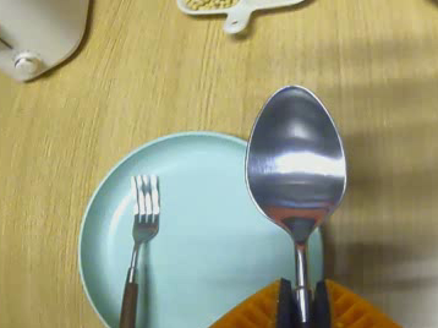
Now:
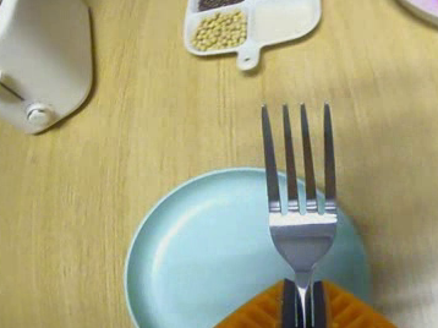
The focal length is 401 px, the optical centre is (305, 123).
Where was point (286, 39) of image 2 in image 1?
[282, 5]
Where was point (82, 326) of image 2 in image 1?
[40, 281]
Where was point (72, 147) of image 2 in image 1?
[56, 98]
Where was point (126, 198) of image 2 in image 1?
[97, 157]
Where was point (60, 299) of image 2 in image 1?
[23, 251]
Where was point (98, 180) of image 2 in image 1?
[74, 135]
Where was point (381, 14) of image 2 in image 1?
out of view
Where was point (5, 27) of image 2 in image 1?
out of view
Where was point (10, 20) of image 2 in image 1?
out of view
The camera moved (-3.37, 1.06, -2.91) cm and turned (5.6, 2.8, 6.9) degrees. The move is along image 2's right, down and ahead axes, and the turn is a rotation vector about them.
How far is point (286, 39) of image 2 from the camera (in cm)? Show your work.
In image 1: (282, 5)
Lens distortion: too large to triangulate
Depth ≈ 40.1 cm
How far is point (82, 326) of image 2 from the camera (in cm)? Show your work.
In image 1: (40, 281)
Lens distortion: too large to triangulate
Depth ≈ 30.4 cm
